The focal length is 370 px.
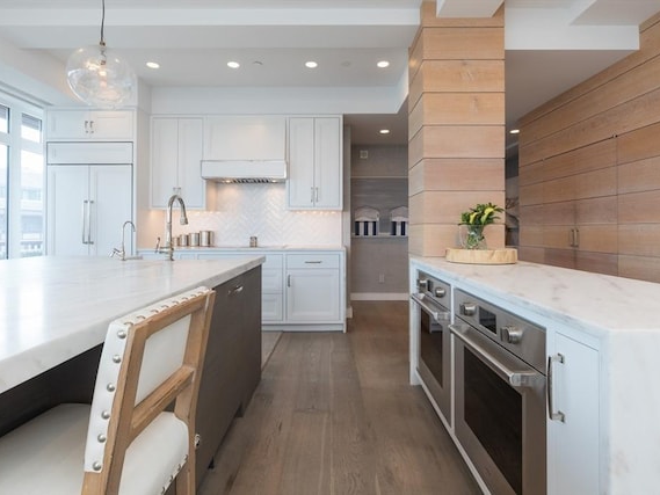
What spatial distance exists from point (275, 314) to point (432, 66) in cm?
279

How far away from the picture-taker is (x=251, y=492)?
153 cm

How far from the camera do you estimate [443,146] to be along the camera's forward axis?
8.14 ft

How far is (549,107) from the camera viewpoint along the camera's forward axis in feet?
12.6

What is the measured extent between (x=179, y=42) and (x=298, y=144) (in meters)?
1.60

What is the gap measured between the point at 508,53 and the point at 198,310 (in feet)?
9.99

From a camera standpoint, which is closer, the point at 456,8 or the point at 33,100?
the point at 456,8

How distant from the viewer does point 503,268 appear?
187 centimetres

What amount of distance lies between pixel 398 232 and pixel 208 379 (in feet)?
15.4

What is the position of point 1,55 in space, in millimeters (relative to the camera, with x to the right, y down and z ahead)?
(-2636, -1545, 2952)

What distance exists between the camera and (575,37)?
2781mm

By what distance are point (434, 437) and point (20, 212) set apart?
4685mm

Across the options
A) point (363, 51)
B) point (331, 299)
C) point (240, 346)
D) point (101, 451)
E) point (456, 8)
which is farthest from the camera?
point (331, 299)

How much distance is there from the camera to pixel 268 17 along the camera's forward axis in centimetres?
269

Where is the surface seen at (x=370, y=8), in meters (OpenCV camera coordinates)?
(0.29, -1.72, 2.66)

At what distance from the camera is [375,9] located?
266 centimetres

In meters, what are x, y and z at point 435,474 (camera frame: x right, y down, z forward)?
(0.47, 1.02, 1.65)

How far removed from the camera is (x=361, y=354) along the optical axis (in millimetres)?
3319

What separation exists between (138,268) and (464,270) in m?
1.60

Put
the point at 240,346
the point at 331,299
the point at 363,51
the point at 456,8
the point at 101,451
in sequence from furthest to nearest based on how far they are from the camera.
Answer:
the point at 331,299, the point at 363,51, the point at 456,8, the point at 240,346, the point at 101,451

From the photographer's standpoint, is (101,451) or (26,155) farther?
(26,155)

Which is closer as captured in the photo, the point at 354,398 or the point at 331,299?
the point at 354,398

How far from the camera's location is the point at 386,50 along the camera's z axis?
3267 mm
